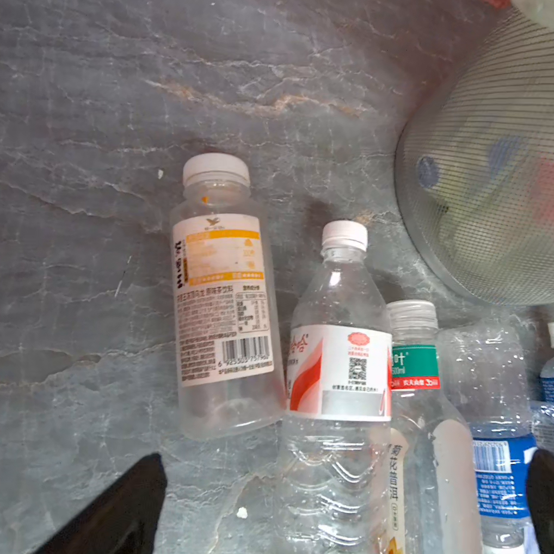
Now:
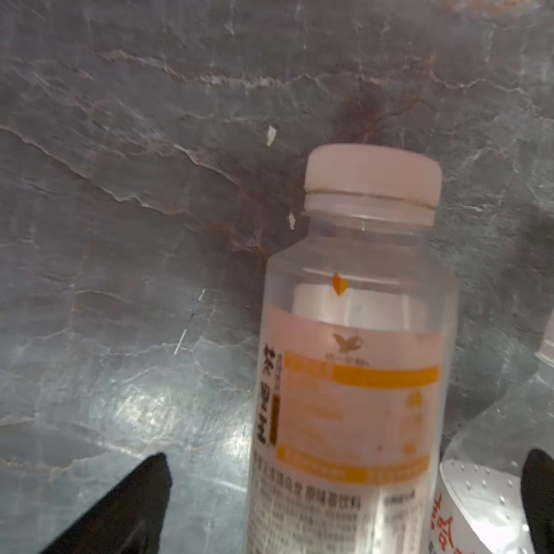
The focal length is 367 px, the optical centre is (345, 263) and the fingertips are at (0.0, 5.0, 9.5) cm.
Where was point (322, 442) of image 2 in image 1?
[209, 266]
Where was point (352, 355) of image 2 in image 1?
[216, 225]
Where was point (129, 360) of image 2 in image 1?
[85, 304]
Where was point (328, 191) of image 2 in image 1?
[194, 175]
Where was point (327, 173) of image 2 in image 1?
[192, 168]
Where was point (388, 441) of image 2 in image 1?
[239, 260]
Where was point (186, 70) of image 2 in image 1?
[108, 146]
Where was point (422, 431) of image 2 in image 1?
[255, 258]
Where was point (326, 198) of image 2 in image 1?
[193, 178]
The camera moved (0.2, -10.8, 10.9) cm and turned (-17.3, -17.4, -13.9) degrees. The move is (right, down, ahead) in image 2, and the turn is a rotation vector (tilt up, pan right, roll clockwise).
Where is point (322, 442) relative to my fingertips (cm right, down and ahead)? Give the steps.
Same point in image 1: (209, 266)
Lens distortion: small
Without the rotation = (209, 266) rotated by (17.3, 17.4, 13.9) degrees = (339, 136)
Disparity in y = 136 − 442 = -306 px
Pixels from centre = 136 − 263 = -127 px
Depth = (focal length × move down − pixels from centre × move ahead) / disparity = (367 × (-10.8) − (-127) × 10.9) / (-306) = (-3963.6 − (-1384.3)) / (-306) = -2579.3 / (-306) = 8.4 cm
Right of the camera ≈ -0.5 cm
Down from the camera ≈ 3.9 cm
From the fingertips = (right, down, depth) − fingertips = (-0.5, 3.9, 8.4) − (0.0, 5.0, 9.5) = (-0.5, -1.1, -1.1) cm
Between the fingers? maybe
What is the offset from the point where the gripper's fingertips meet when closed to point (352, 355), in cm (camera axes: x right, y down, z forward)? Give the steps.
Same point in image 1: (216, 225)
Lens distortion: small
Without the rotation = (216, 225) rotated by (17.3, 17.4, 13.9) degrees = (353, 93)
Disparity in y = 93 − 355 = -262 px
Pixels from centre = 93 − 263 = -170 px
Depth = (focal length × move down − pixels from centre × move ahead) / disparity = (367 × (-10.8) − (-170) × 10.9) / (-262) = (-3963.6 − (-1853)) / (-262) = -2110.6 / (-262) = 8.1 cm
Right of the camera = (x − centre x) × depth / focal length = (352 − 345) × 8.1 / 367 = 0.2 cm
Down from the camera = (y − centre y) × depth / focal length = (355 − 263) × 8.1 / 367 = 2.0 cm
From the fingertips = (right, down, depth) − fingertips = (0.2, 2.0, 8.1) − (0.0, 5.0, 9.5) = (0.2, -3.0, -1.4) cm
Between the fingers? no
